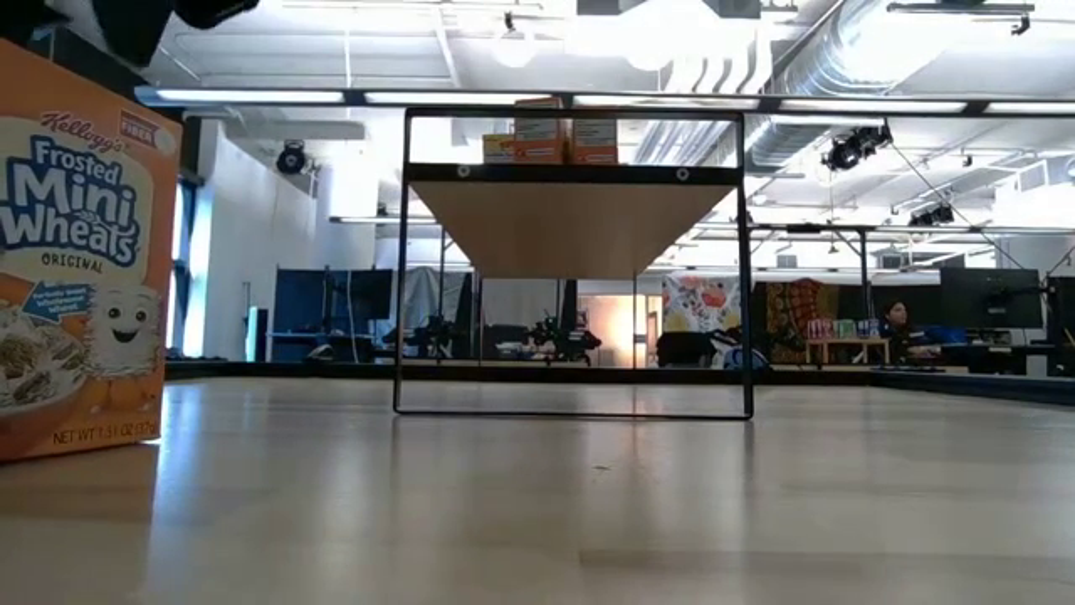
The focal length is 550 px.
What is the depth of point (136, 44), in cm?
18.4
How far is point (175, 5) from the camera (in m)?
0.28
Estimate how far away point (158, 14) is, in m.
0.19
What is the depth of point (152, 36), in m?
0.19
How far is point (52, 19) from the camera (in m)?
0.24
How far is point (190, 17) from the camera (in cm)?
28.3
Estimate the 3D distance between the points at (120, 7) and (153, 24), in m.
0.01
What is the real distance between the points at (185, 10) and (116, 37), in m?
0.13
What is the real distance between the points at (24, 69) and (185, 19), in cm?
8.3
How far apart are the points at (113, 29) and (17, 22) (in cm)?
9.4
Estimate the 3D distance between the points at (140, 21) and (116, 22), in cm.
0.8
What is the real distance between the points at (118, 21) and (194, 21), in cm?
12.5
